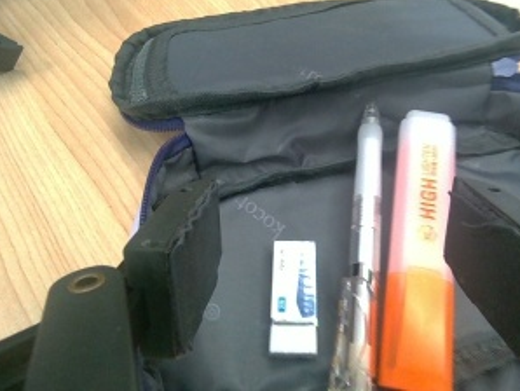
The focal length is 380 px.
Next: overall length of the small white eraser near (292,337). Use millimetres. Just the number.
42
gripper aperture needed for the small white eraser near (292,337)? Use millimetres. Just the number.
17
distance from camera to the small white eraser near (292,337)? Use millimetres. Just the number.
139
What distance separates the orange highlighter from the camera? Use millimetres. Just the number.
127
